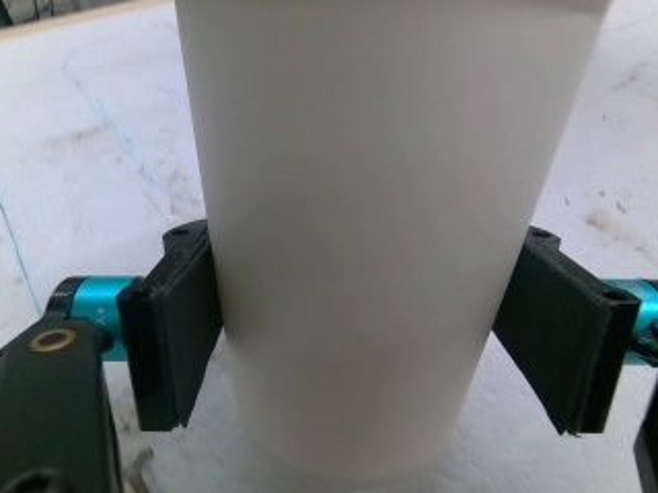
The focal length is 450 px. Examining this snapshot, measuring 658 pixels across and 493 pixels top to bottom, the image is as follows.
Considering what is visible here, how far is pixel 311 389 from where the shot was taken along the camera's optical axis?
8.2 centimetres

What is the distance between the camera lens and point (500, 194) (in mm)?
67

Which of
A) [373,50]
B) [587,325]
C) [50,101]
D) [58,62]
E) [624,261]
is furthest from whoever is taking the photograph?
[58,62]

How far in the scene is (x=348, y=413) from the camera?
83mm

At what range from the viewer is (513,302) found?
9.2 centimetres

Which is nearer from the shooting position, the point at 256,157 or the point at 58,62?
the point at 256,157

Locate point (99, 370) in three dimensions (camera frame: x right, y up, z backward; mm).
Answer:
(-31, -17, -60)

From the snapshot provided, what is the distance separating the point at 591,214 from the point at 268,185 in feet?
0.517

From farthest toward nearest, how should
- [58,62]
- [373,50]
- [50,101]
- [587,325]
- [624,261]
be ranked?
[58,62] → [50,101] → [624,261] → [587,325] → [373,50]

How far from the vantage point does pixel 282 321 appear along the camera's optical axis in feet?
0.253

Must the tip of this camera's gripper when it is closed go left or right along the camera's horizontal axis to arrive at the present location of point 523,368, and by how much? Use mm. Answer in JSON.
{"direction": "right", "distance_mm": 32}

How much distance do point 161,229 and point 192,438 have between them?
7.9 cm

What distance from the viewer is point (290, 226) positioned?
0.066 meters

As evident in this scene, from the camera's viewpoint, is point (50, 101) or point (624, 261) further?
point (50, 101)

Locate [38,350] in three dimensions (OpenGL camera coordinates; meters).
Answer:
(-0.042, -0.015, -0.063)

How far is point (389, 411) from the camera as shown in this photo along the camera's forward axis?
0.275 feet

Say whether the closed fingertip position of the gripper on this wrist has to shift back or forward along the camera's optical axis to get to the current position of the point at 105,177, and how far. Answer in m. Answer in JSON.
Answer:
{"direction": "forward", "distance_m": 0.067}

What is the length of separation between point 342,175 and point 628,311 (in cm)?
5.0

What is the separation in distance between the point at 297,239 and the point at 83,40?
276 mm

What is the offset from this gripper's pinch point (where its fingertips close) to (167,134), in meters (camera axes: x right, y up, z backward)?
(-0.080, 0.059, -0.088)

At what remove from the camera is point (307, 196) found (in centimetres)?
6.3

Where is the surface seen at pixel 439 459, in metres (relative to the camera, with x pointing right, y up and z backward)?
(0.027, -0.053, -0.111)

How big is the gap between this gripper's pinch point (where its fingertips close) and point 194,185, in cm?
9.5

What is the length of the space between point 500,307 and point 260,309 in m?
0.049

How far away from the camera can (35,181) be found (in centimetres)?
17.8

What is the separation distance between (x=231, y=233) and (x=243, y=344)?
0.081 feet
